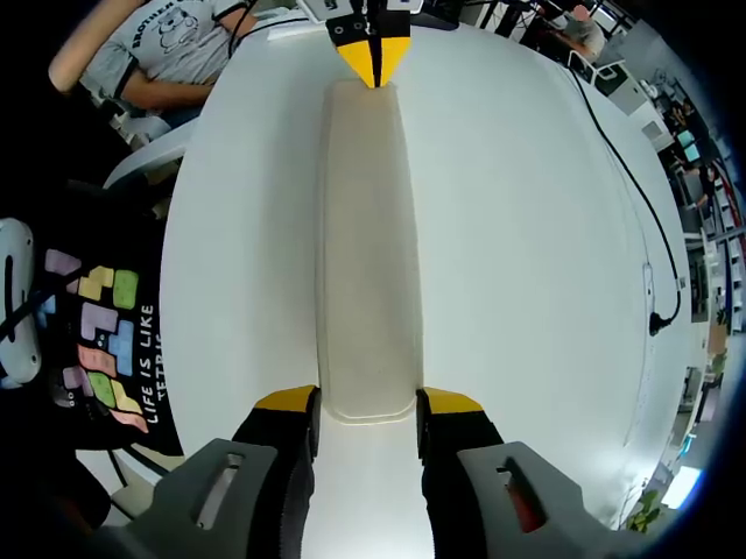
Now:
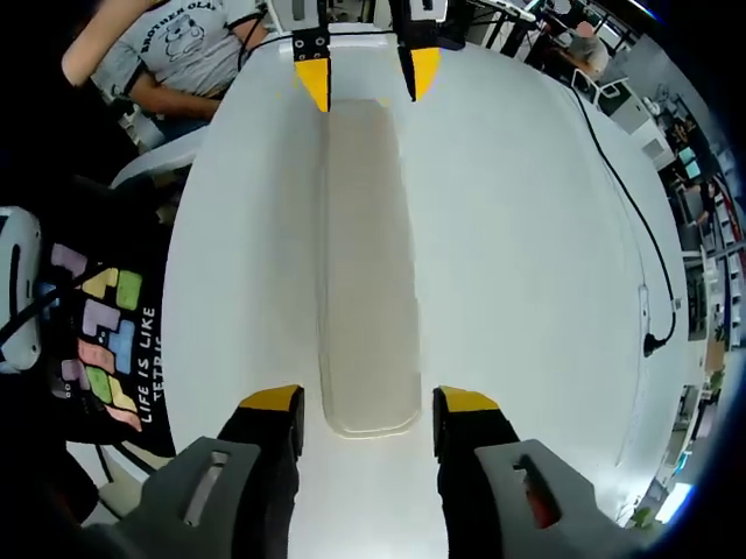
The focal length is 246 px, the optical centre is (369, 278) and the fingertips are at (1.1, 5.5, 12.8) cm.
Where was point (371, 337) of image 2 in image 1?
[373, 327]
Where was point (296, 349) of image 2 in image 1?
[297, 344]
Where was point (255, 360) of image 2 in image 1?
[257, 357]
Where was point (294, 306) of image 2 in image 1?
[294, 299]
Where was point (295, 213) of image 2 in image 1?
[294, 201]
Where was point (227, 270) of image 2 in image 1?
[225, 263]
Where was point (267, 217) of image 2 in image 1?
[264, 205]
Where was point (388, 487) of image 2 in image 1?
[390, 475]
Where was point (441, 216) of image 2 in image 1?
[443, 198]
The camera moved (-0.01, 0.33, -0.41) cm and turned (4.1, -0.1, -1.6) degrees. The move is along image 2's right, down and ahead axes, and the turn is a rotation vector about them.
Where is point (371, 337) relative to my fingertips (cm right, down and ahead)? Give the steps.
Same point in image 1: (373, 327)
Lens distortion: small
Without the rotation = (373, 327) rotated by (-4.1, 0.1, 1.6) degrees = (372, 346)
Disparity in y = 346 − 337 = 9 px, too small to triangulate
Depth by eye ≈ 11.9 cm
Right of the camera = (x − centre x) × depth ÷ focal length = (371 − 369) × 11.9 ÷ 246 = 0.1 cm
Down from the camera = (y − centre y) × depth ÷ focal length = (337 − 278) × 11.9 ÷ 246 = 2.9 cm
Offset = (right, down, depth) − fingertips = (0.1, 2.9, 11.9) − (1.1, 5.5, 12.8) = (-1.0, -2.6, -0.9) cm
Would the fingertips close on that exact spot? no
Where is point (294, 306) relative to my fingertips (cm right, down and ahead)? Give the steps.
Same point in image 1: (294, 299)
Lens distortion: small
Without the rotation = (294, 299) rotated by (-4.1, 0.1, 1.6) degrees = (293, 315)
Disparity in y = 315 − 306 = 9 px, too small to triangulate
Depth by eye ≈ 15.9 cm
Right of the camera ≈ -5.1 cm
Down from the camera ≈ 1.9 cm
Offset = (right, down, depth) − fingertips = (-5.1, 1.9, 15.9) − (1.1, 5.5, 12.8) = (-6.2, -3.6, 3.1) cm
Would the fingertips close on that exact spot? no
